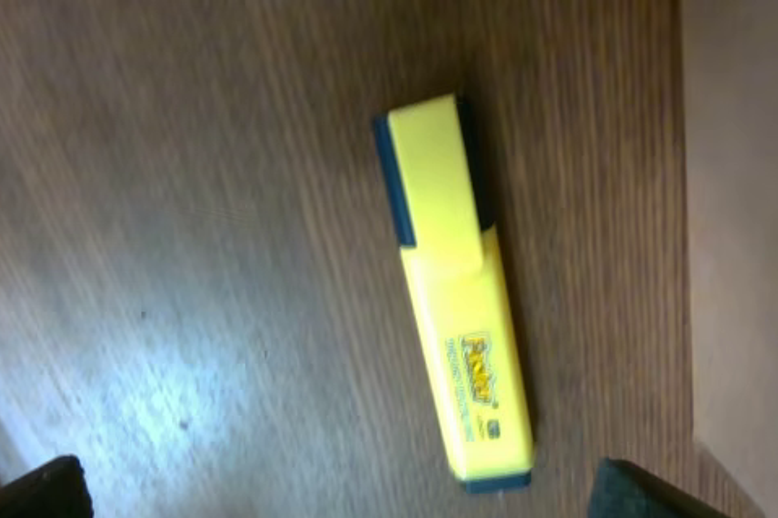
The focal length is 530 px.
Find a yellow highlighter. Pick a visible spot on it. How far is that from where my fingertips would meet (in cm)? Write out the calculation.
Where the fingertips would meet: pixel (343, 483), depth ≈ 9.5 cm
Yellow highlighter: pixel (440, 211), depth ≈ 12.8 cm
Ahead = object depth - fingertip depth = 12.8 - 9.5 = 3.3 cm
Right of the fingertips ≈ 2.4 cm
Down from the fingertips ≈ -5.4 cm
Total distance = √(ahead² + right² + down²) = √(3.3² + 2.4² + (-5.4)²) = 6.8 cm
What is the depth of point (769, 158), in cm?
12.5
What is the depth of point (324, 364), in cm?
16.6
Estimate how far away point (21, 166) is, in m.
0.150
